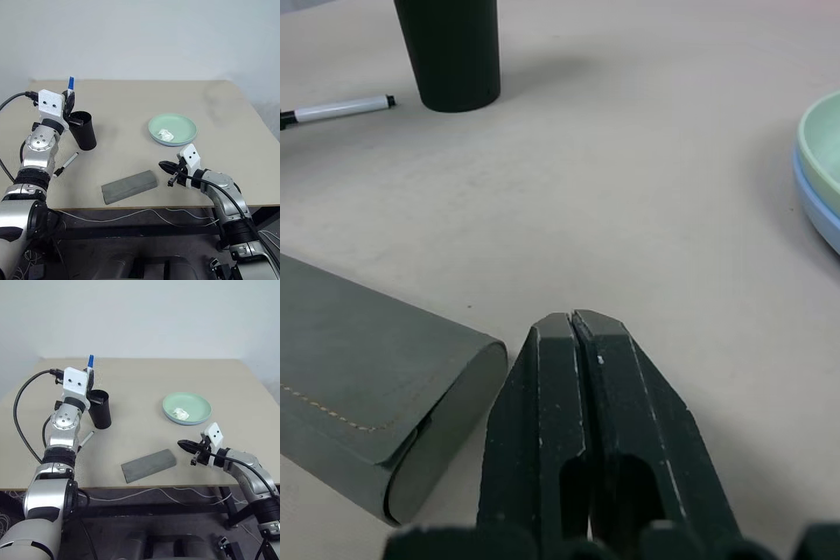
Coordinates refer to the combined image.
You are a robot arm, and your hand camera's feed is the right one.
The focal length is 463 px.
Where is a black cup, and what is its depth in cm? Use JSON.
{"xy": [450, 52], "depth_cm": 26.7}
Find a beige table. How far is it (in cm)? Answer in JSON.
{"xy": [639, 198], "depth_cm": 20.7}
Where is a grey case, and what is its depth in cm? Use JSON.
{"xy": [313, 361], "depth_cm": 11.9}
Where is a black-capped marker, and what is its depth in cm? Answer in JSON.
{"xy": [313, 113], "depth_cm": 29.7}
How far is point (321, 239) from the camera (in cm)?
20.3
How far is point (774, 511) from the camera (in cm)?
10.8
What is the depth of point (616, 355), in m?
0.07
